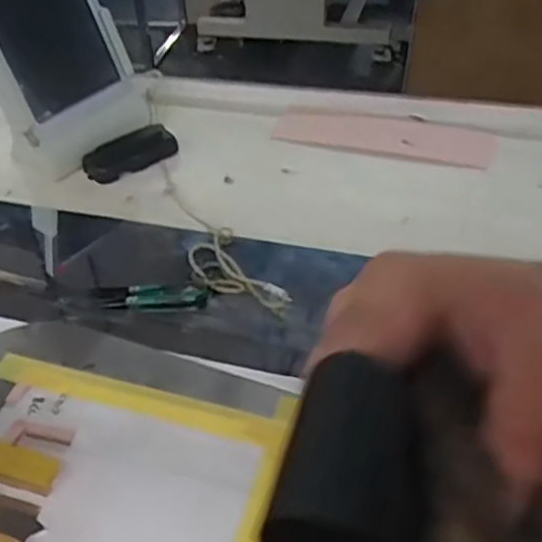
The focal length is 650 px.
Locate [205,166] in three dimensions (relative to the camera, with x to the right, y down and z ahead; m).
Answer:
(-0.073, -0.115, 0.718)

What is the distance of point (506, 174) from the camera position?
695 millimetres

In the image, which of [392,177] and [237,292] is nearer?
[237,292]

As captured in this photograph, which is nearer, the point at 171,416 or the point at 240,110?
the point at 171,416

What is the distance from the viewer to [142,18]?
2539 millimetres

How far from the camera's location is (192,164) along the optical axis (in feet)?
2.375

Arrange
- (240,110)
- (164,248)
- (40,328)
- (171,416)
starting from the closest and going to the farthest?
(171,416)
(40,328)
(164,248)
(240,110)

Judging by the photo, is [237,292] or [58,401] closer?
[58,401]

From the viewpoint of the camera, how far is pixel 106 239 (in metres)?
0.643

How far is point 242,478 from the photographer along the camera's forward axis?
1.400 feet

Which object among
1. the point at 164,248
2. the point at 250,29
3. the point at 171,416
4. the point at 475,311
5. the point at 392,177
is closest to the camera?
the point at 475,311

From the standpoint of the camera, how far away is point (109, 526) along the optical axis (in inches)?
15.84

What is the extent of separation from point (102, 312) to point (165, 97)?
0.382 m

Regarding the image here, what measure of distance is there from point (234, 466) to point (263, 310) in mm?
142

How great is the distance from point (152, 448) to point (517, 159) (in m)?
0.500

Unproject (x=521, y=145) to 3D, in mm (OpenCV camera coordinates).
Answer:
(273, -137, 746)

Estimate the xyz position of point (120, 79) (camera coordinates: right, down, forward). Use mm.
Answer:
(-180, -229, 768)

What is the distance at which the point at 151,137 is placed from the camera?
0.746 metres

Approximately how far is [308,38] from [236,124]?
1.998 metres

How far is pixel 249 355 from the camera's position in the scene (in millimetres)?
498

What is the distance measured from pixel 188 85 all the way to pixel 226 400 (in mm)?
496

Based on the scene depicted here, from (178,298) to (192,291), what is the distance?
0.013 metres

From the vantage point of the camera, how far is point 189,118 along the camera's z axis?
0.783 metres
